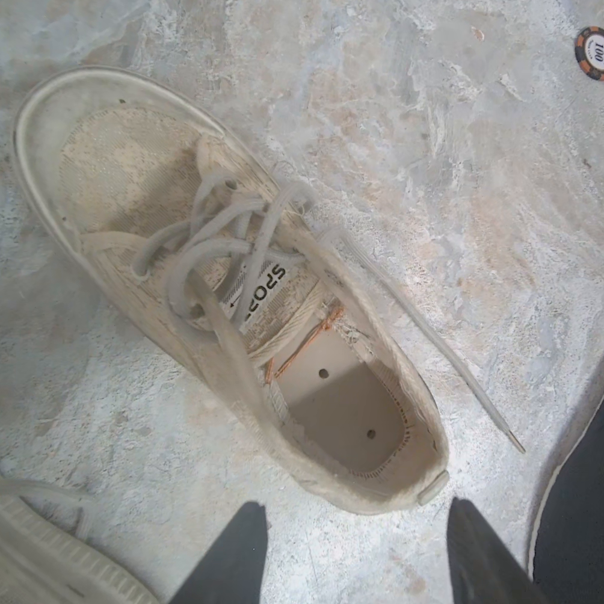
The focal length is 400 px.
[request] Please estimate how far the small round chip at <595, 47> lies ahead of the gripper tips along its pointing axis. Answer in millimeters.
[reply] 288 mm
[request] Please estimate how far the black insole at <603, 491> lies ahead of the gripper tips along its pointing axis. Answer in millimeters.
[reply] 115 mm
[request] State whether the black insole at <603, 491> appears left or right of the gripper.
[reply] right
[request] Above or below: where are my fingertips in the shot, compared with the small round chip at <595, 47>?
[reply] below
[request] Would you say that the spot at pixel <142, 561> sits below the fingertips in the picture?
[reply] yes
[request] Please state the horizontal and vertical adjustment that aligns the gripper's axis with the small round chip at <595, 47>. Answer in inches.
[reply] 7.1 in right, 3.9 in up
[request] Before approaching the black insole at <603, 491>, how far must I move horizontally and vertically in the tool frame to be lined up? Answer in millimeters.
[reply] 160 mm right, 144 mm down
